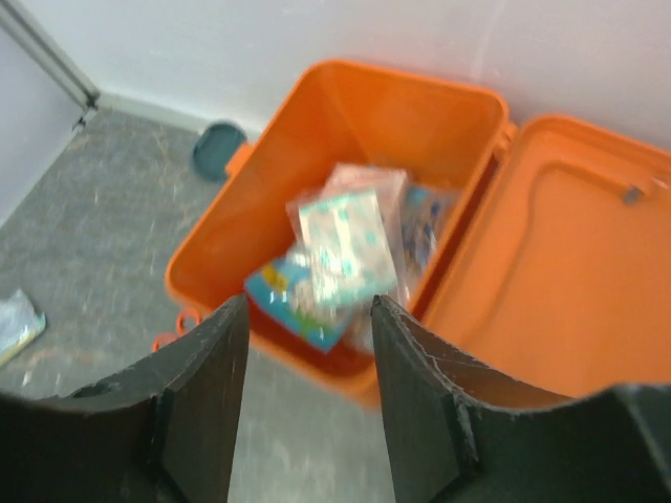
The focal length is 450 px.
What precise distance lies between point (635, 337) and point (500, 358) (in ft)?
0.254

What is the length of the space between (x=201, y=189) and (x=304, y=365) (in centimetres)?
30.4

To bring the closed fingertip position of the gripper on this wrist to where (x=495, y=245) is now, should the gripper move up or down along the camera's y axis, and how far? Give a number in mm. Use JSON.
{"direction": "up", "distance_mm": 21}

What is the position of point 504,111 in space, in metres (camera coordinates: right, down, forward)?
(0.105, -0.087, 0.287)

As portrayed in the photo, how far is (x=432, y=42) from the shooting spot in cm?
31.1

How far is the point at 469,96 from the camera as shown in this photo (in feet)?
1.012

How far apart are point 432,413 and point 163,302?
0.406 m

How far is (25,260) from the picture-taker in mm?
504

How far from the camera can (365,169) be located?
416mm

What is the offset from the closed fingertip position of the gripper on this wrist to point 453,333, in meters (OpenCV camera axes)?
(0.074, 0.028, 0.105)

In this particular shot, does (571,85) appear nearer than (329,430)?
Yes

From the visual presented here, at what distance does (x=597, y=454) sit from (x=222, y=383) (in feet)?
0.259

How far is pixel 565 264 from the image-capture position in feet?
0.907

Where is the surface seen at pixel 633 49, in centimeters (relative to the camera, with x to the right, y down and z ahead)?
(16.4, -11.1, 25.6)

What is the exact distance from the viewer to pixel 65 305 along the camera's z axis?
1.511 ft

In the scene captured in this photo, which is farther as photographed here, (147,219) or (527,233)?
(147,219)

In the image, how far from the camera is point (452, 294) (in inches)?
10.17

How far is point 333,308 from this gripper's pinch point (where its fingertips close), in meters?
0.199

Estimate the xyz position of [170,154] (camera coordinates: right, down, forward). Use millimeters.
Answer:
(-195, -115, 527)

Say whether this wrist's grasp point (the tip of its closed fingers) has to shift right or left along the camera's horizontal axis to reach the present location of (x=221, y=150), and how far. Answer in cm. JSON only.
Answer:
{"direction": "left", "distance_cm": 7.5}

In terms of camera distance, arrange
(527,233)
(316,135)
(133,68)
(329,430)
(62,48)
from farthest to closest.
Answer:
(62,48)
(133,68)
(316,135)
(329,430)
(527,233)

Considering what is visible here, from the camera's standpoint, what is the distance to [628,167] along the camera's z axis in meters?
0.288

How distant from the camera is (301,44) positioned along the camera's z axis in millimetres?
370

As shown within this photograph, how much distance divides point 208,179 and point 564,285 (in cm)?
24.7

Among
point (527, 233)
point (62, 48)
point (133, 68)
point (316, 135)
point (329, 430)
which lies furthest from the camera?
point (62, 48)

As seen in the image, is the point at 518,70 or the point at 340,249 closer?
the point at 518,70

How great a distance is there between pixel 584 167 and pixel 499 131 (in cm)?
6.0
